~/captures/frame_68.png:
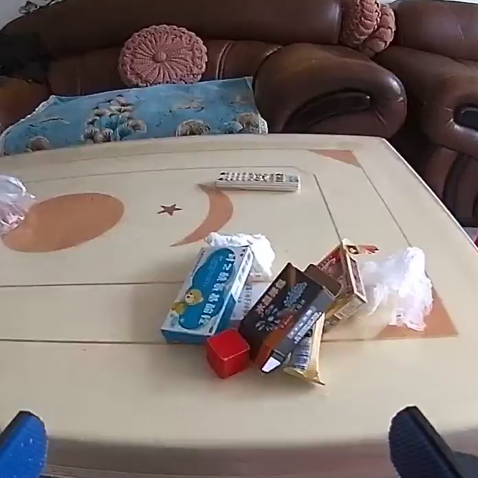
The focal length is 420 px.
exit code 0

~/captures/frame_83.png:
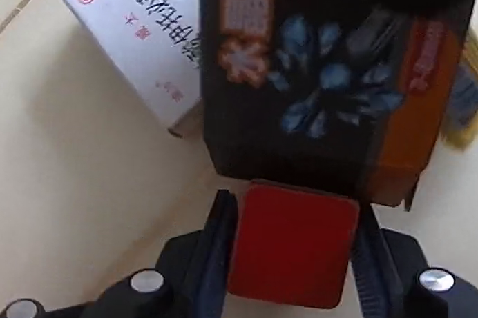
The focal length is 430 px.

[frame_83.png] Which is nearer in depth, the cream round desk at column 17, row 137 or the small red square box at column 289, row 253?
small red square box

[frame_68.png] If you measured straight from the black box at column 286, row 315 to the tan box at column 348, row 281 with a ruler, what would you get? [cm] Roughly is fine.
8

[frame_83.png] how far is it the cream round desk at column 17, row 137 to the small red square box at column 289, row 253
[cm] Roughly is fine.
11

